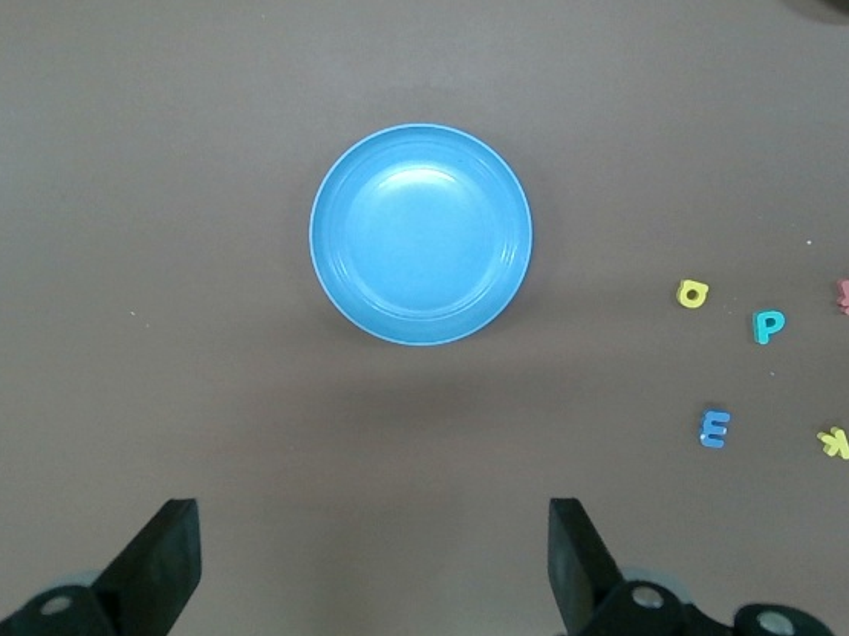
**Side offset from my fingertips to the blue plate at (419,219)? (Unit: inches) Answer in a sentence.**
The side offset from the fingertips to the blue plate at (419,219) works out to 0.6in right.

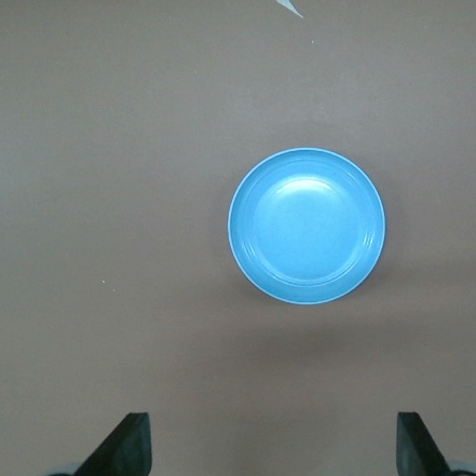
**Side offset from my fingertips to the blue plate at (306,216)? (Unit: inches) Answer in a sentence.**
The side offset from the fingertips to the blue plate at (306,216) works out to 0.6in right.

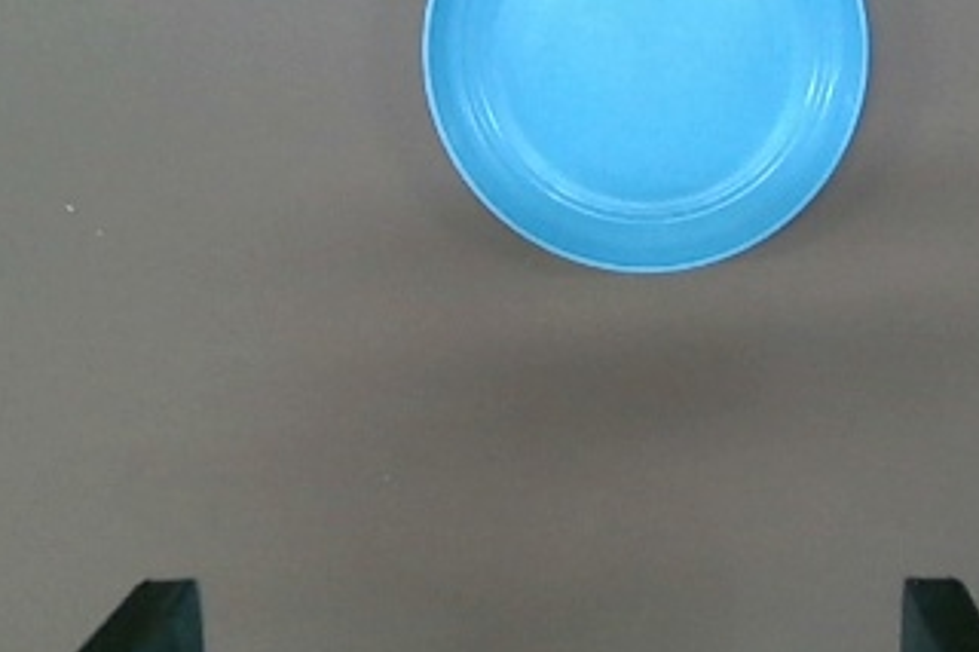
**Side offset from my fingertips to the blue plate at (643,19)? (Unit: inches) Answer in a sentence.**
The side offset from the fingertips to the blue plate at (643,19) works out to 0.6in right.

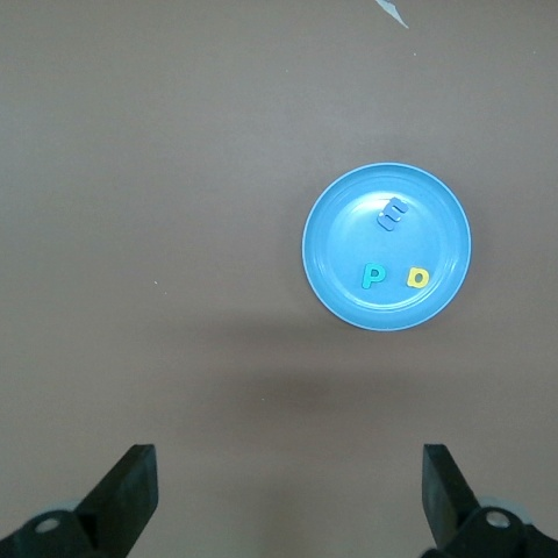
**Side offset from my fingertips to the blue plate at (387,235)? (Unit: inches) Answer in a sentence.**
The side offset from the fingertips to the blue plate at (387,235) works out to 3.6in right.

